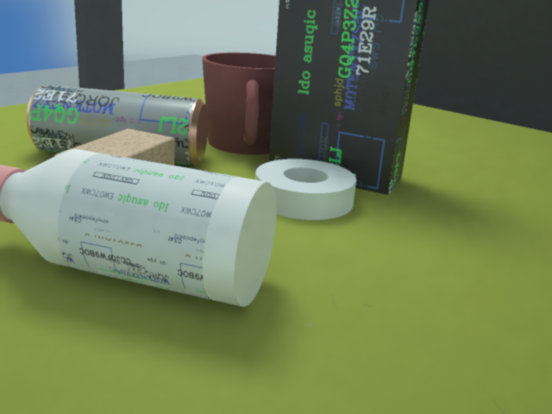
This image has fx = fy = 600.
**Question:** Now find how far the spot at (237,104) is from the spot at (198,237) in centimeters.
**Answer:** 26

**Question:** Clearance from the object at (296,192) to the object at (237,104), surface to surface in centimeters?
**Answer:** 4

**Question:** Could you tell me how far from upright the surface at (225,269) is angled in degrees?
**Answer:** 0

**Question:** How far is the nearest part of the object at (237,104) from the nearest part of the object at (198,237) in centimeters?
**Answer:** 16

